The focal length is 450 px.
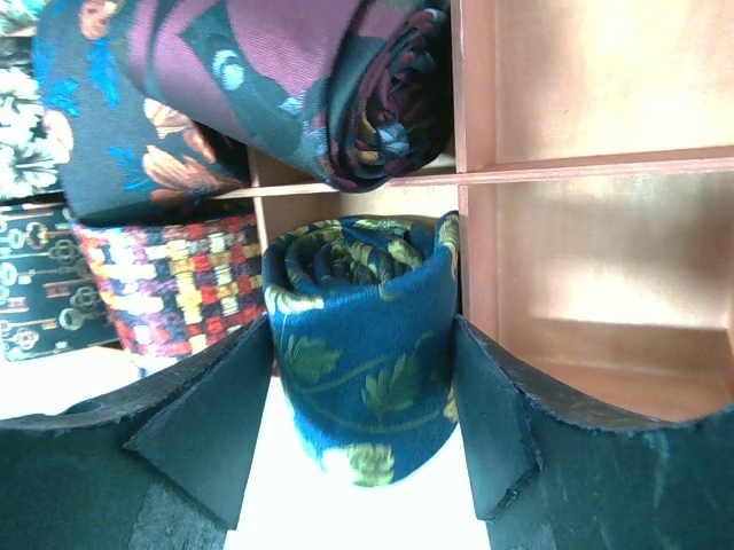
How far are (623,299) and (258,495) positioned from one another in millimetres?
263

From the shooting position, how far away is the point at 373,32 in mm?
101

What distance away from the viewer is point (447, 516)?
0.788ft

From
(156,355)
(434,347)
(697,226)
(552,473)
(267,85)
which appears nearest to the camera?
(552,473)

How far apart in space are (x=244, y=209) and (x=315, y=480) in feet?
0.595

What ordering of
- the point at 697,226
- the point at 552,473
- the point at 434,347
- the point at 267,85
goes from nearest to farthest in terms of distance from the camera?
the point at 552,473
the point at 267,85
the point at 434,347
the point at 697,226

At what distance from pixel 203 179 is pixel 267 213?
0.090ft

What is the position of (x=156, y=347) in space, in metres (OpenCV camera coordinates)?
(-0.087, 0.030, 0.179)

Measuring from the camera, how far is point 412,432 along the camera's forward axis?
131mm

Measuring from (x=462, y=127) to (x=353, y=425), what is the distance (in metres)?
0.094

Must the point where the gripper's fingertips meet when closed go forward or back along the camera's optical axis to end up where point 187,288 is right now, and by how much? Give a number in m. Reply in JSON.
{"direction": "forward", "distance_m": 0.025}

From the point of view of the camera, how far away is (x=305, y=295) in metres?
0.121

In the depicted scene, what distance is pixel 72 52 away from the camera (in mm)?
158

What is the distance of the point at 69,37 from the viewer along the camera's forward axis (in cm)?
15.9

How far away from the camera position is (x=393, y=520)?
25.8cm

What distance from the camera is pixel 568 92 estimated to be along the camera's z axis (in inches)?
6.38

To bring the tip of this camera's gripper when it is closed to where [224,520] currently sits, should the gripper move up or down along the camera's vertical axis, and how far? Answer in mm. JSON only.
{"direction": "down", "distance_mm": 39}

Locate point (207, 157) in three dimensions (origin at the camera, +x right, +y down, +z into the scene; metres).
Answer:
(-0.060, -0.041, 0.159)

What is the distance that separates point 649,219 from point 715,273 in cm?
2.8

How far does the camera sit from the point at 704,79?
14.4 cm

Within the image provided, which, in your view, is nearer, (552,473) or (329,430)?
(552,473)

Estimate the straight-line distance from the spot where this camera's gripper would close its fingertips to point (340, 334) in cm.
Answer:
3.3

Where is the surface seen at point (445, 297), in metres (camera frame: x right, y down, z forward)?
(0.020, 0.007, 0.128)

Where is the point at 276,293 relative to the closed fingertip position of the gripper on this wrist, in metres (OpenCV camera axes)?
(-0.022, -0.013, -0.026)

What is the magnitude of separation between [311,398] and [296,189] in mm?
79

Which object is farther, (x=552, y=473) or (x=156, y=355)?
(x=156, y=355)

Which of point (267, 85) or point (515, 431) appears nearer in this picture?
point (515, 431)
